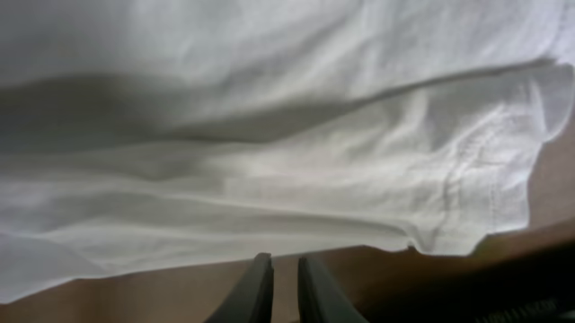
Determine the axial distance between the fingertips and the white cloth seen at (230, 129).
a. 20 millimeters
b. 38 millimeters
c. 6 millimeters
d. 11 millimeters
b.
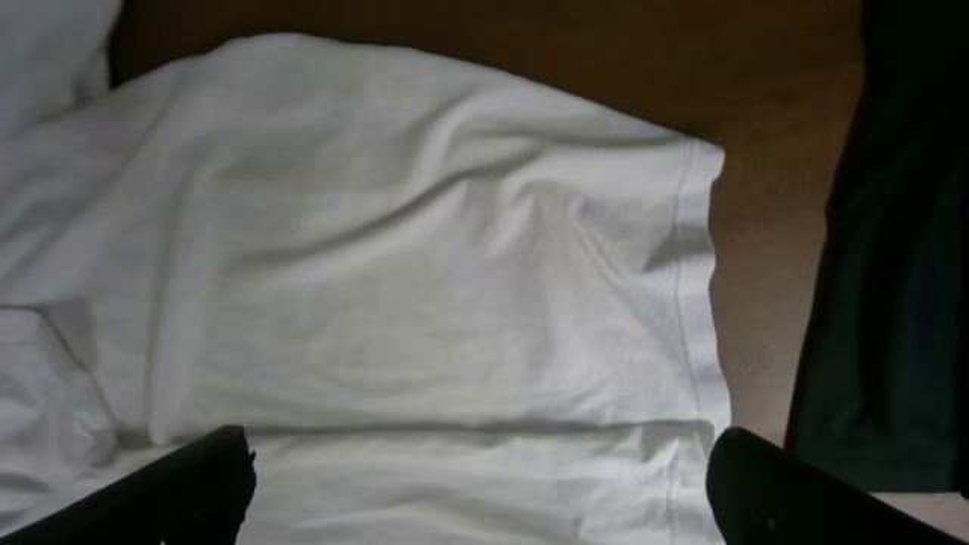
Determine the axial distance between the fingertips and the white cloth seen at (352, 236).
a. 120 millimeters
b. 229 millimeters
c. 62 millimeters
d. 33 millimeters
b.
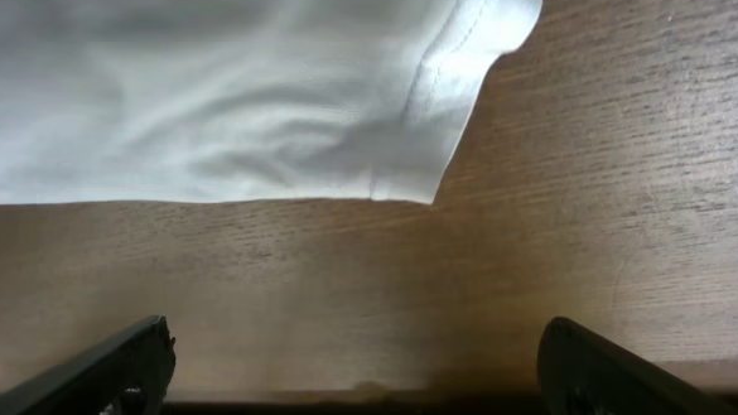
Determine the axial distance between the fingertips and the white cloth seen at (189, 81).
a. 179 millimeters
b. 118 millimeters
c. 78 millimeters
c.
